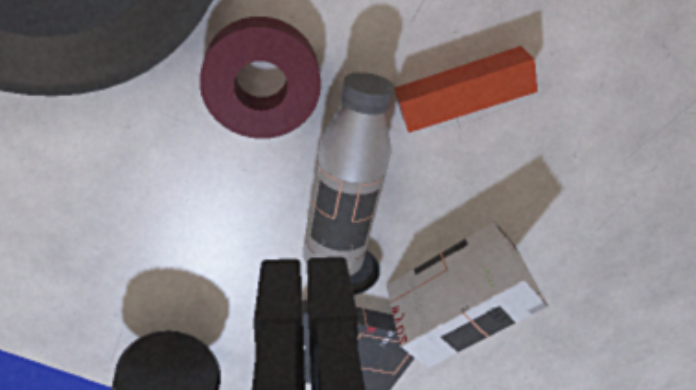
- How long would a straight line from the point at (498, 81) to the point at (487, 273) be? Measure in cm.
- 14.4 centimetres
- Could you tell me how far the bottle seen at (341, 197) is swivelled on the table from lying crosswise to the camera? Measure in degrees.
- 80 degrees
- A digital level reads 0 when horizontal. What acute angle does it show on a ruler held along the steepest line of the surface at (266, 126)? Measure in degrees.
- 0 degrees
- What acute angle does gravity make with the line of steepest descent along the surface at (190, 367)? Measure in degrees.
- 0 degrees
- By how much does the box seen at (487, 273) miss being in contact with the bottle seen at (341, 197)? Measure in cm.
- 6.0 centimetres
